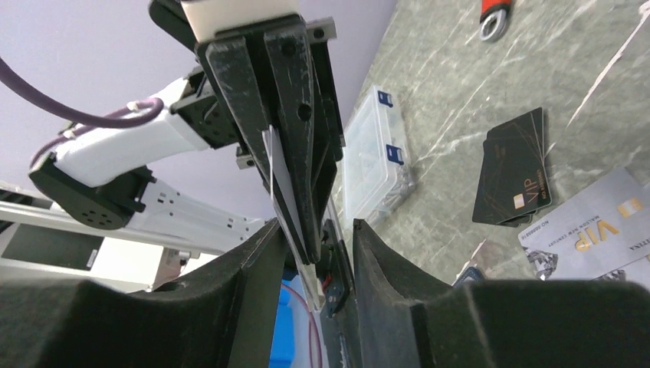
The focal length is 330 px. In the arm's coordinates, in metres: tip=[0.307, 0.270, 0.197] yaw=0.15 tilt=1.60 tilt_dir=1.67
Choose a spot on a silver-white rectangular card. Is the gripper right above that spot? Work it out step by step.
Silver-white rectangular card: pixel (588, 239)
Spot straight below the gripper: (599, 296)
Gap right in the picture: about 0.013 m, after correcting for the viewing angle (in raw pixels, the point is left of the landing spot)
Gap up in the picture: about 0.032 m
Picture right, in the arm's axes = (cos(yaw), sin(yaw)) = (cos(0.15), sin(0.15)) = (0.989, 0.149)
Picture up, in the arm's axes = (-sin(yaw), cos(yaw)) = (-0.149, 0.989)
Move = gap right * picture right + gap up * picture up = 0.013 * (0.989, 0.149) + 0.032 * (-0.149, 0.989) = (0.008, 0.034) m
Target = tip + move = (0.307, 0.270) + (0.008, 0.034) = (0.315, 0.304) m
Distance to move = sqrt(0.008^2 + 0.034^2) = 0.035 m
Lined up (within 0.02 m)? 0.035 >= 0.02, so no
